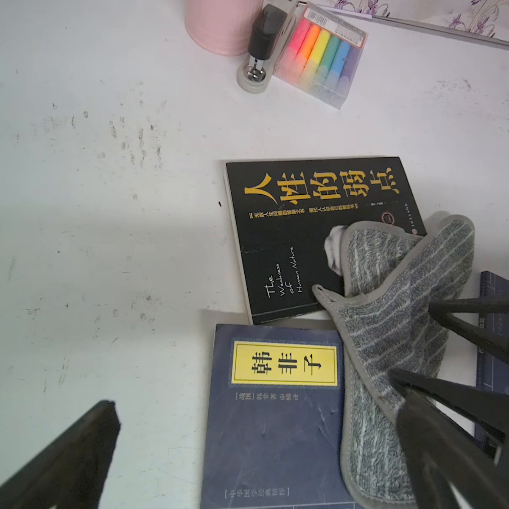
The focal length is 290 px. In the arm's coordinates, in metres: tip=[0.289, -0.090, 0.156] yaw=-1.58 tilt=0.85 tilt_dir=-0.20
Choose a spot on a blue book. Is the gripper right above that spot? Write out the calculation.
Blue book: pixel (275, 423)
Going straight down, the gripper lands at: (222, 386)
Error right in the image: about 0.043 m
Error up in the image: about -0.026 m
Image right, in the arm's axes = (cos(yaw), sin(yaw)) = (cos(-1.58), sin(-1.58)) = (-0.009, -1.000)
Image up, in the arm's axes = (-sin(yaw), cos(yaw)) = (1.000, -0.009)
Move = error right * image right + error up * image up = 0.043 * (-0.009, -1.000) + (-0.026) * (1.000, -0.009) = (-0.026, -0.043) m
New position = tip + move = (0.289, -0.090) + (-0.026, -0.043) = (0.263, -0.133) m
Distance to move = sqrt((-0.026)^2 + (-0.043)^2) = 0.050 m
Lined up (within 0.02 m)? 0.050 >= 0.02, so no
